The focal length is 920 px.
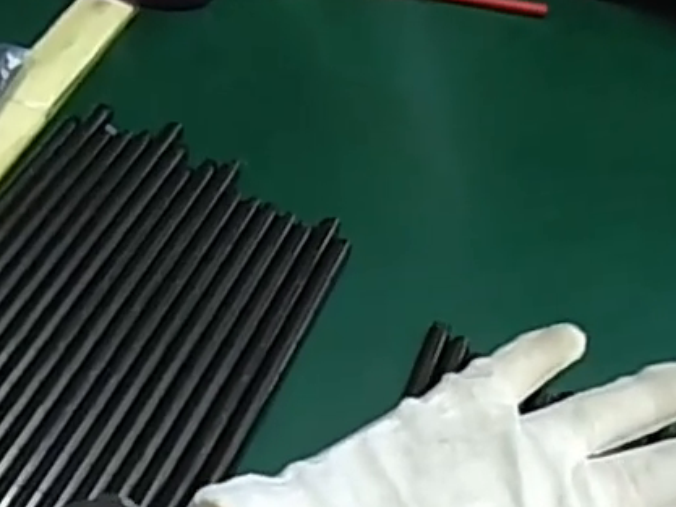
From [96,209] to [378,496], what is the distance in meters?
0.17

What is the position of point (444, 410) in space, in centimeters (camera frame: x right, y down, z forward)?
(3.2, 4.7, 27.6)

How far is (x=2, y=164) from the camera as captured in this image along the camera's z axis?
38.0 centimetres

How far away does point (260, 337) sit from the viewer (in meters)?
0.32

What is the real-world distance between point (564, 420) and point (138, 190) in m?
0.18

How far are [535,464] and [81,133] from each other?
0.23 meters

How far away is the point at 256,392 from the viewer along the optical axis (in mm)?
307

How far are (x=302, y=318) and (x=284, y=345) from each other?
0.041ft

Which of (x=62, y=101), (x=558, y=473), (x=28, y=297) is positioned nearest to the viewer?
(x=558, y=473)

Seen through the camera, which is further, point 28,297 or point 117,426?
point 28,297

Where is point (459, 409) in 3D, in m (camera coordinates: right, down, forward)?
(0.036, 0.047, 0.276)

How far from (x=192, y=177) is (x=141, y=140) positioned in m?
0.03

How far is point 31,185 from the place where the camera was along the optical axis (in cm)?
36.6

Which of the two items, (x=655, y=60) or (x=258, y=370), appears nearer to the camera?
(x=258, y=370)

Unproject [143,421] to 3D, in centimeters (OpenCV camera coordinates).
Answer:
(-6.2, 5.4, 30.1)

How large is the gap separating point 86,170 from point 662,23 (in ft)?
0.86

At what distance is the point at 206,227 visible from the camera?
348 mm

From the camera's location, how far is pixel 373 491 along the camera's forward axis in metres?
0.25

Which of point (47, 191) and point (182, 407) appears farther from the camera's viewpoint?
point (47, 191)

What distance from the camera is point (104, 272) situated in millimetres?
340

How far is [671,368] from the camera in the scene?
0.29 meters

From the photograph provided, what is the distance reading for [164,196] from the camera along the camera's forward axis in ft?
1.18

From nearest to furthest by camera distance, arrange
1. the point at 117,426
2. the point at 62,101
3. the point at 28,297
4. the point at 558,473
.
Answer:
the point at 558,473 → the point at 117,426 → the point at 28,297 → the point at 62,101
